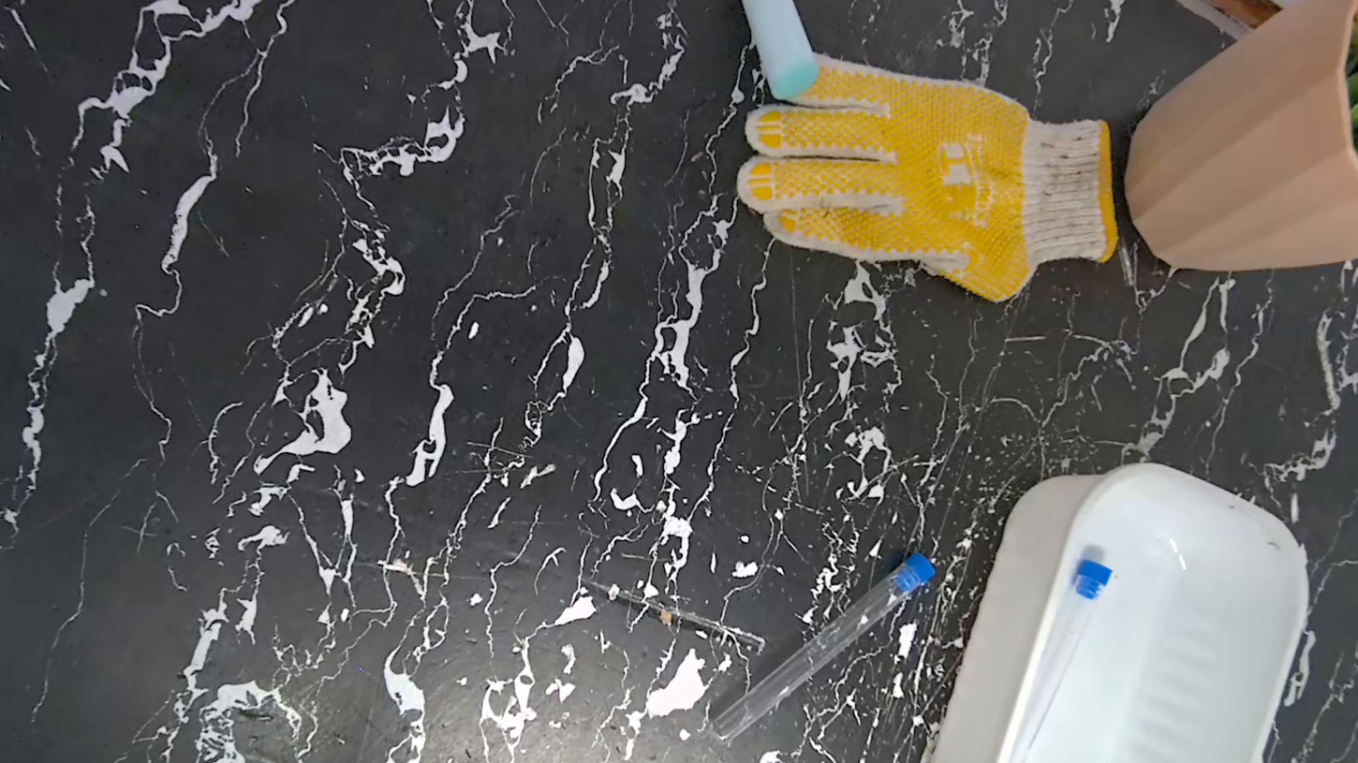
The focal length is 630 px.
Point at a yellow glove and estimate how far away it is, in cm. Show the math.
Pixel: (908, 167)
Edges: (910, 259), (959, 81)
Span in pixels = sqrt((959 - 910)^2 + (259 - 81)^2) = 185 px
Actual span ≈ 10.5 cm
Depth = focal length * actual span / span in pixels = 630 * 10.5 / 185 = 35.8 cm
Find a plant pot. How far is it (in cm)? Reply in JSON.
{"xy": [1246, 179], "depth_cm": 31.8}
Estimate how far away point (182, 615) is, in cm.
31.3
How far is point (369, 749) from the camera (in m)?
0.33
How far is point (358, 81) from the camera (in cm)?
31.4
